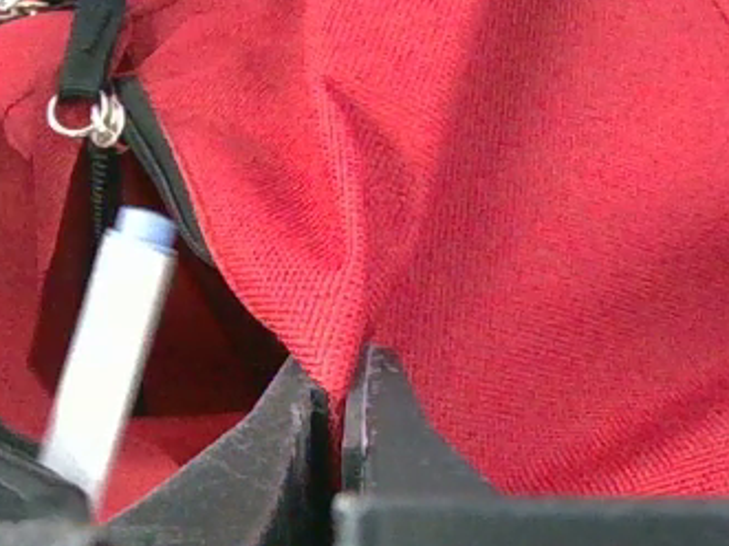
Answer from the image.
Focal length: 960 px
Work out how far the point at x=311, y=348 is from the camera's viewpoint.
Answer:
0.132 metres
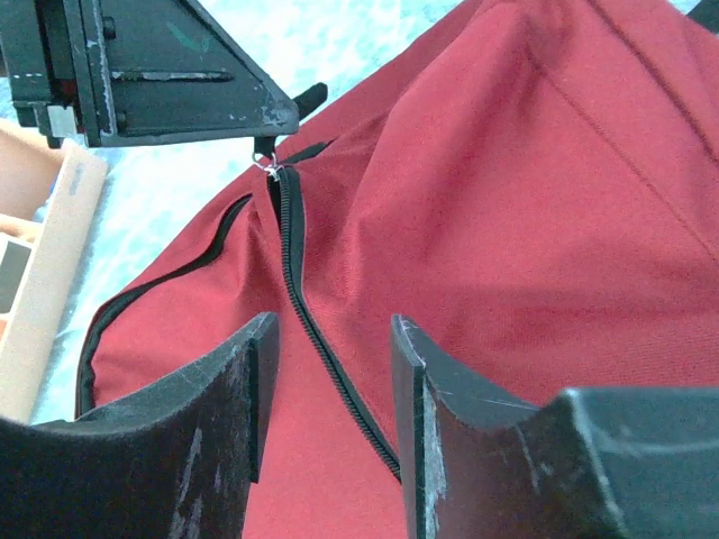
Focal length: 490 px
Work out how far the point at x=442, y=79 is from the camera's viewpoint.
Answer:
0.238 metres
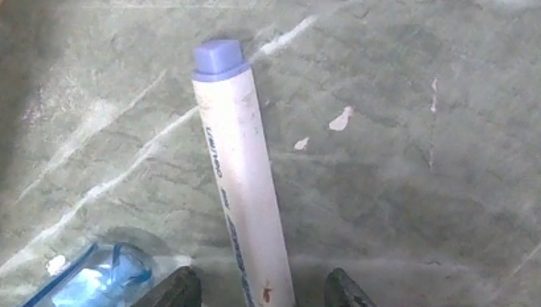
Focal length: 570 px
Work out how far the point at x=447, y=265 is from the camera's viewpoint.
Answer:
0.150 metres
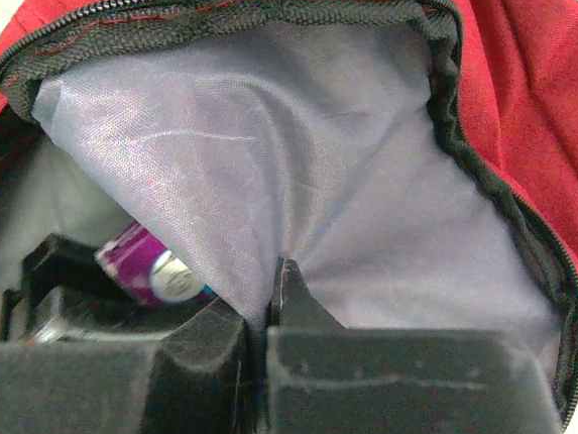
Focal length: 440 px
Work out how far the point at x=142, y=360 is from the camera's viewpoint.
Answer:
0.033 metres
